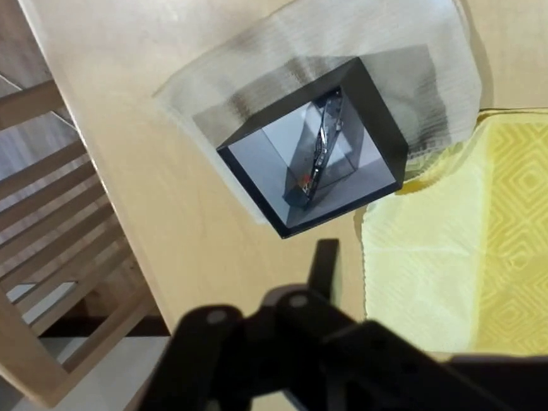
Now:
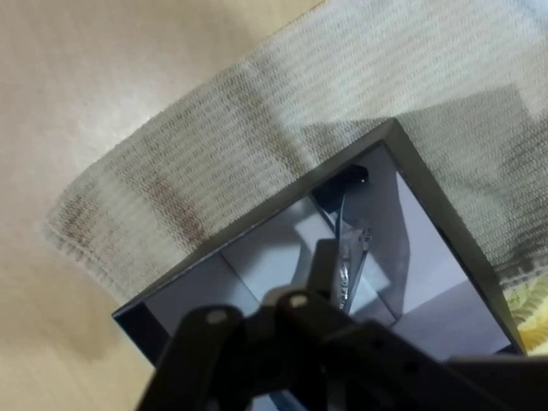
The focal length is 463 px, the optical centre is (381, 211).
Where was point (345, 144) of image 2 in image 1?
[330, 69]
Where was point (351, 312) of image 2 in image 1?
[330, 164]
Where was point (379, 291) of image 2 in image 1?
[345, 154]
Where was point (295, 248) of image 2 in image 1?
[300, 124]
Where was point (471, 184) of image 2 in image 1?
[399, 98]
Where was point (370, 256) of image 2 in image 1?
[341, 133]
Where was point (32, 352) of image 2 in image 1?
[147, 172]
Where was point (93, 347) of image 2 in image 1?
[182, 172]
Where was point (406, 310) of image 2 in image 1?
[360, 166]
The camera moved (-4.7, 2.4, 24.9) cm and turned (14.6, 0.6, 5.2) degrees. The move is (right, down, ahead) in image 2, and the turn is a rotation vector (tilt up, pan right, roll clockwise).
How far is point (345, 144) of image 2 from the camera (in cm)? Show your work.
Same point in image 1: (330, 69)
Lens distortion: small
Corrected for the turn = (330, 69) rotated by (-14.6, -0.6, -5.2) degrees = (320, 196)
Shift in y = 196 - 144 = 52 px
Pixels from centre = 196 - 211 = -15 px
Depth = (focal length * move down - pixels from centre * move ahead) / shift = (463 * 2.4 - (-15) * 24.9) / 52 = (1111.2 - (-373.5)) / 52 = 1484.7 / 52 = 28.6 cm
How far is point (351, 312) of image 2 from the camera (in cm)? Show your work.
Same point in image 1: (330, 164)
Lens distortion: small
Corrected for the turn = (330, 164) rotated by (-14.6, -0.6, -5.2) degrees = (326, 288)
Shift in x = 326 - 351 = -25 px
Pixels from centre = 326 - 381 = -55 px
Depth = (focal length * move right - pixels from centre * move ahead) / shift = (463 * (-4.7) - (-55) * 24.9) / (-25) = (-2176.1 - (-1369.5)) / (-25) = -806.6 / (-25) = 32.3 cm
